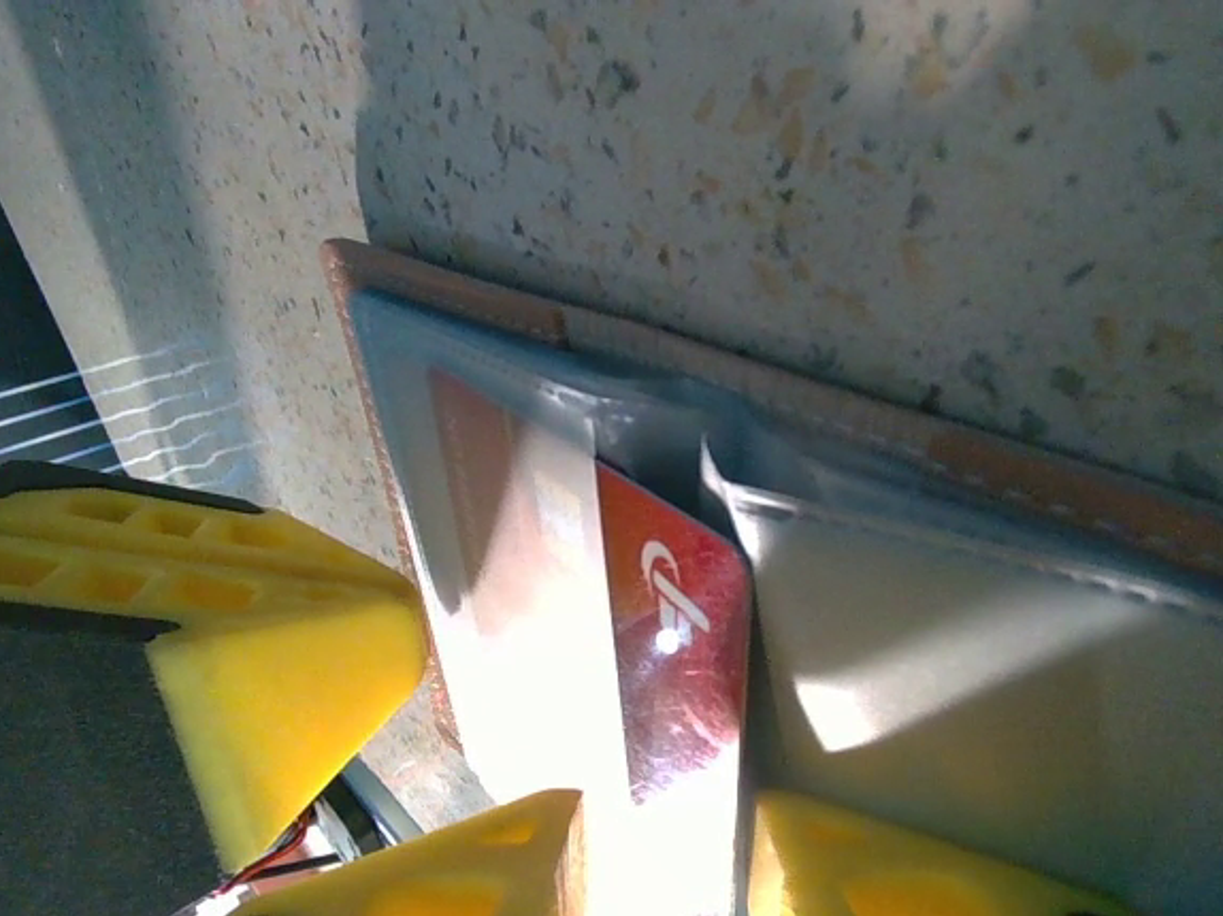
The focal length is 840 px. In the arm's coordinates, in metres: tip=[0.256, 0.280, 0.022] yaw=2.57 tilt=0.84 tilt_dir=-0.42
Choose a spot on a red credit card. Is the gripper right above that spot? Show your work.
Red credit card: at (685, 640)
Going straight down, the gripper lands at: (711, 795)
Gap right in the picture: about -0.004 m
Gap up in the picture: about 0.023 m
Picture right, in the arm's axes = (cos(yaw), sin(yaw)) = (cos(2.57), sin(2.57)) = (-0.841, 0.541)
Picture up, in the arm's axes = (-sin(yaw), cos(yaw)) = (-0.541, -0.841)
Move = gap right * picture right + gap up * picture up = -0.004 * (-0.841, 0.541) + 0.023 * (-0.541, -0.841) = (-0.009, -0.022) m
Target = tip + move = (0.256, 0.280) + (-0.009, -0.022) = (0.247, 0.258) m
Length of the move = sqrt((-0.009)^2 + (-0.022)^2) = 0.024 m
Lined up (within 0.02 m)? 0.024 >= 0.02, so no
